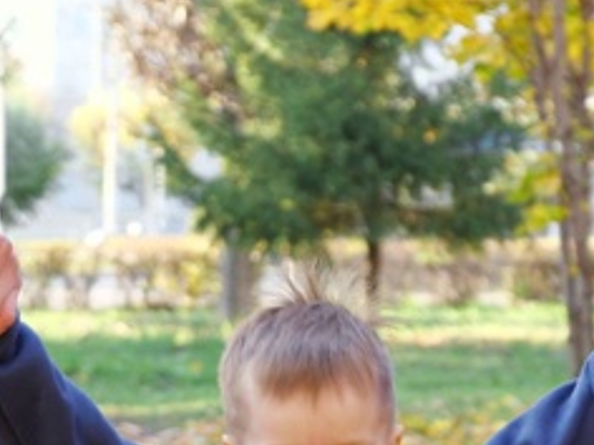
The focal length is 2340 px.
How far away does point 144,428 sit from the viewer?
13845 mm

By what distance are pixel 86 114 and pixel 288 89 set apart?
3693 centimetres

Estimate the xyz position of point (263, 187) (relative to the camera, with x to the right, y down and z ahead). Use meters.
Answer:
(-0.37, -0.38, 25.45)

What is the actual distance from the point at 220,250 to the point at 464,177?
7.17m

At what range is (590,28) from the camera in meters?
11.0

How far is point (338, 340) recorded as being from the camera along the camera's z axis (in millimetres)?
2973

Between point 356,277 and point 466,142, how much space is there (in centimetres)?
2206

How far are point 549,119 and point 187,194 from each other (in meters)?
14.4

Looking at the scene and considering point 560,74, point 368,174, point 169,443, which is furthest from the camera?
point 368,174

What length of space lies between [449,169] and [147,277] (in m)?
7.65

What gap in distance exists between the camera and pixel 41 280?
104 ft

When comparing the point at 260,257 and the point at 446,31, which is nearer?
the point at 446,31

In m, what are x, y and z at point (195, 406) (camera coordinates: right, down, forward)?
(-0.66, 1.20, 15.22)

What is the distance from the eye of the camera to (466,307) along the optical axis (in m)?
30.3

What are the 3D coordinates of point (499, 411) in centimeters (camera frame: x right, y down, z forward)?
(127, 118, 1466)

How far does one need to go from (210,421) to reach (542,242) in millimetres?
19411

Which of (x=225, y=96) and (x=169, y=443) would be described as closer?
(x=169, y=443)

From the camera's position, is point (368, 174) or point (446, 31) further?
point (368, 174)

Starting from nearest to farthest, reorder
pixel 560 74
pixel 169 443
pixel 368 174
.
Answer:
pixel 560 74 < pixel 169 443 < pixel 368 174

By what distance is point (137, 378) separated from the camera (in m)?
17.2

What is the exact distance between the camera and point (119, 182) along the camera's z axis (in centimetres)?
6356

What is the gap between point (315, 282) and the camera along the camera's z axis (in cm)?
319

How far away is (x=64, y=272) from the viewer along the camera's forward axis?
3149cm
